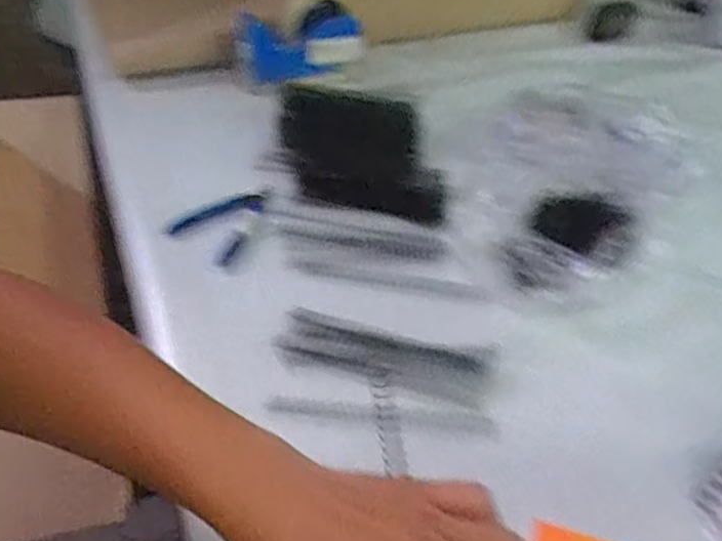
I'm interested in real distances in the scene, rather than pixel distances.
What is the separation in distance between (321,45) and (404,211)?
27.0 cm

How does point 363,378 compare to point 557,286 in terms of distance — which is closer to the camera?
point 363,378

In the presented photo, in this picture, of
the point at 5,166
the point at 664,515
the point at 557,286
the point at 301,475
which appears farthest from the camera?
the point at 5,166

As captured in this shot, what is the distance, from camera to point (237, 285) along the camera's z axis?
0.534m

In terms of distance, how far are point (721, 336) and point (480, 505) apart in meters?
0.386

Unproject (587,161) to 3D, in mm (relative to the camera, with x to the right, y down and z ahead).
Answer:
(219, -106, 625)

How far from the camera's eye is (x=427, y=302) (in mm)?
554

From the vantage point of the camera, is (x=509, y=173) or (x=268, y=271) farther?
(x=509, y=173)

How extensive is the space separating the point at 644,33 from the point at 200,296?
901 millimetres

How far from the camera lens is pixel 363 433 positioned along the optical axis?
0.447 metres

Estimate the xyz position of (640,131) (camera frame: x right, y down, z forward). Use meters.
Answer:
(0.281, -0.140, 0.651)

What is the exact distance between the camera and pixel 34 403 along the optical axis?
0.308 m

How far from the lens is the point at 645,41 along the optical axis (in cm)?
104.9

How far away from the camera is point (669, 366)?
0.533 meters

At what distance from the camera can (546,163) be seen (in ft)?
2.062

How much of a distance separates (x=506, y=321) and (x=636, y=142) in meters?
0.247

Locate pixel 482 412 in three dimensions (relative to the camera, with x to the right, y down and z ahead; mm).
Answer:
(89, 104, 472)

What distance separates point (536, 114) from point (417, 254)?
0.746ft

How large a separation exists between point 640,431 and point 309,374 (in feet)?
0.849

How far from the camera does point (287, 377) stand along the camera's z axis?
468mm

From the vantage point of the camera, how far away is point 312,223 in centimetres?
60.7

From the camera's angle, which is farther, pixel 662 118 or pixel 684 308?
pixel 662 118

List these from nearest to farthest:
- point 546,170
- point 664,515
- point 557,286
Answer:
point 664,515 → point 557,286 → point 546,170
